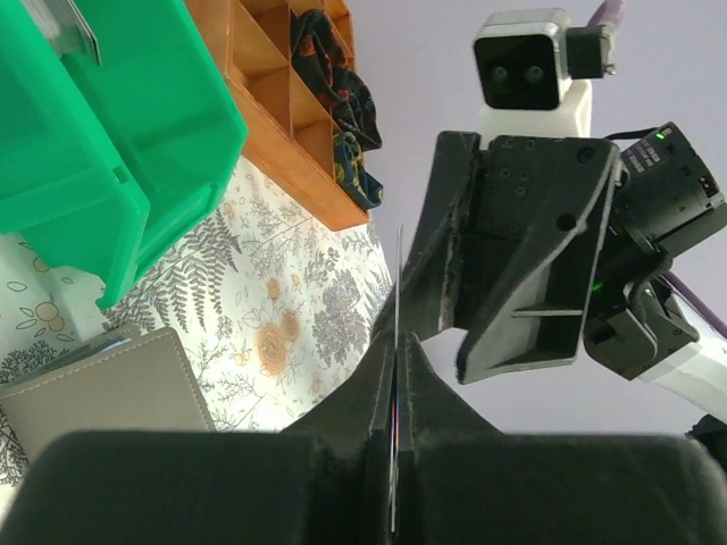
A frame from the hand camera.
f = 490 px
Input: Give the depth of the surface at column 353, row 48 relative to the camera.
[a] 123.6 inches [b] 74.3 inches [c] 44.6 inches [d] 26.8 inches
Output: d
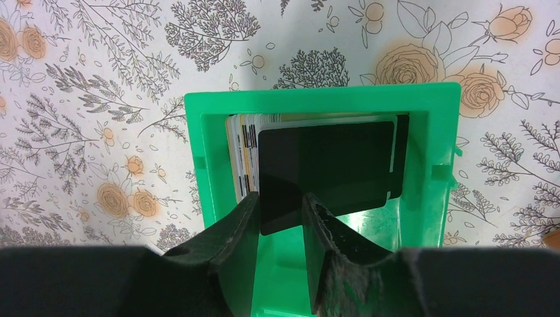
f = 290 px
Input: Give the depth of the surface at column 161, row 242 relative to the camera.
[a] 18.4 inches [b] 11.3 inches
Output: b
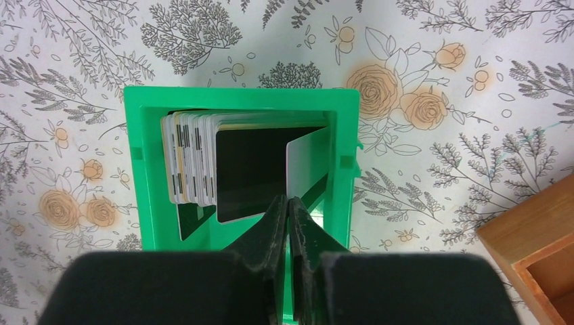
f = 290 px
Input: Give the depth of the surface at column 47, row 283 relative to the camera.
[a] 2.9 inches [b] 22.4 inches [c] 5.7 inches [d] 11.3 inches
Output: d
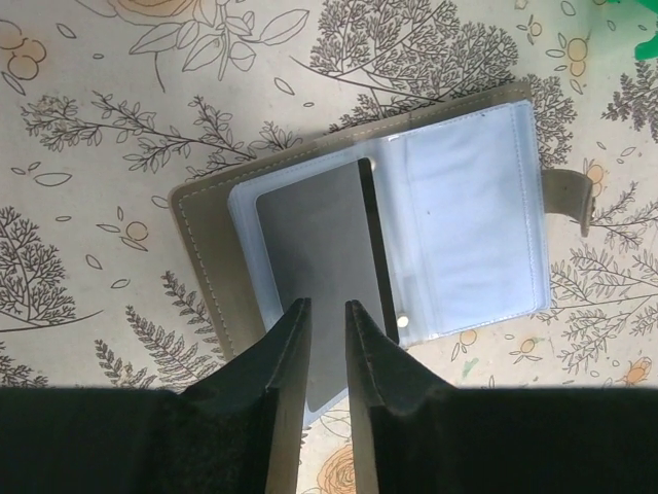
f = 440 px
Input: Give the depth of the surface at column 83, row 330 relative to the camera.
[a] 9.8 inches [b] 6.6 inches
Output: b
